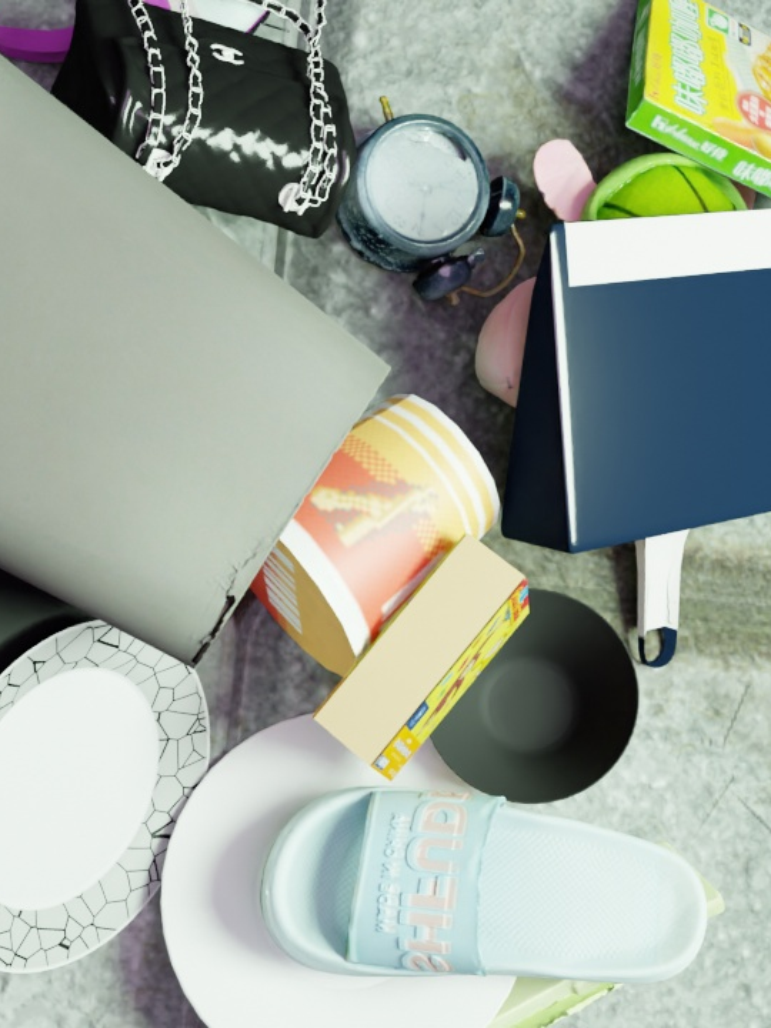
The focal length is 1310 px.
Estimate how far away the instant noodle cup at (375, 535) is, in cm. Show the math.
Edges: (466, 435), (280, 626)
Physical span ≈ 14.9 cm
Span in pixels = √((466 − 280)² + (626 − 435)²) = 267 px
Depth = focal length × physical span / span in pixels = 1310 × 14.9 / 267 = 73.1 cm
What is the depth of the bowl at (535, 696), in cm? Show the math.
Edges: (605, 620), (486, 793)
Physical span ≈ 12.5 cm
Span in pixels = √((605 − 486)² + (793 − 620)²) = 210 px
Depth = focal length × physical span / span in pixels = 1310 × 12.5 / 210 = 78.0 cm
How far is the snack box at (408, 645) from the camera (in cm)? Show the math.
Edges: (505, 560), (351, 752)
Physical span ≈ 13.5 cm
Span in pixels = √((505 − 351)² + (752 − 560)²) = 246 px
Depth = focal length × physical span / span in pixels = 1310 × 13.5 / 246 = 71.9 cm
